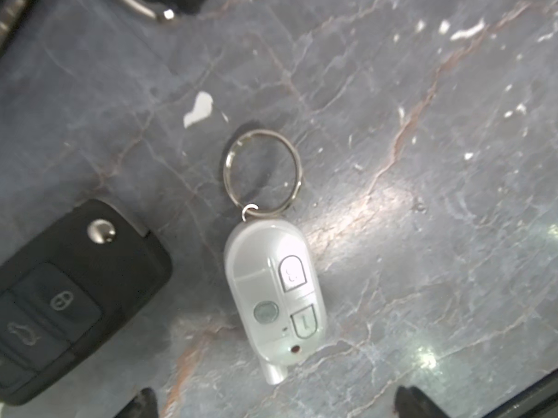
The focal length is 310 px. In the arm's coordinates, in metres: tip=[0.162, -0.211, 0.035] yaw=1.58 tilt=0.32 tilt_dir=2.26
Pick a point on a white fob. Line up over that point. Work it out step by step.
White fob: at (276, 300)
Going straight down, the gripper lands at: (264, 361)
Error right in the image ≈ 0.004 m
Error up in the image ≈ 0.023 m
Image right, in the arm's axes = (cos(yaw), sin(yaw)) = (cos(1.58), sin(1.58)) = (-0.009, 1.000)
Image up, in the arm's axes = (-sin(yaw), cos(yaw)) = (-1.000, -0.009)
Move = error right · image right + error up · image up = 0.004 · (-0.009, 1.000) + 0.023 · (-1.000, -0.009) = (-0.023, 0.004) m
New position = tip + move = (0.162, -0.211) + (-0.023, 0.004) = (0.139, -0.207) m
Length of the move = √((-0.023)² + 0.004²) = 0.023 m
Lined up already (within 0.02 m)? 0.023 ≥ 0.02, so no
